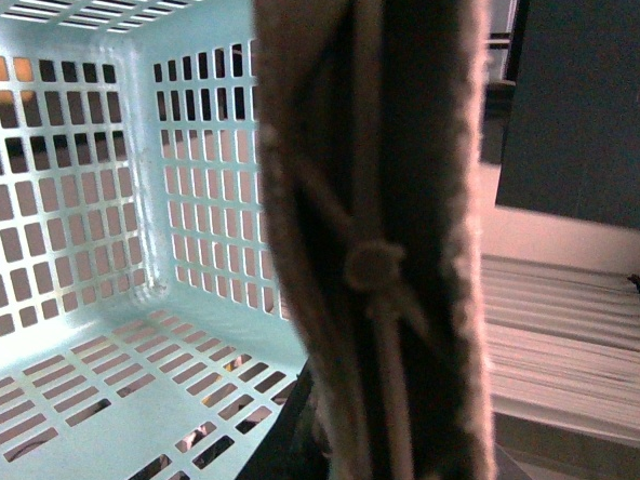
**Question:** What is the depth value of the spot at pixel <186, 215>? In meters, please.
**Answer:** From the lens, the spot at pixel <186, 215> is about 0.331 meters away.

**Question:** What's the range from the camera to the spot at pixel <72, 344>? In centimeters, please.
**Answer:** From the lens, the spot at pixel <72, 344> is about 30.7 centimeters away.

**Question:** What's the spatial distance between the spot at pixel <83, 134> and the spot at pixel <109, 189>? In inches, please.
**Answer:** The straight-line distance between the spot at pixel <83, 134> and the spot at pixel <109, 189> is 1.7 inches.

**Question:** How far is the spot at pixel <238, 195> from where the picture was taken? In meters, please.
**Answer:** The range from the camera to the spot at pixel <238, 195> is 0.302 meters.

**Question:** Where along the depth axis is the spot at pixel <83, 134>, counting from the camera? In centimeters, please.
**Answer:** From the viewpoint of this photo, the spot at pixel <83, 134> is 29.0 centimeters away.

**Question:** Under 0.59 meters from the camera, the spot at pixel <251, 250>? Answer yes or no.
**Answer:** yes

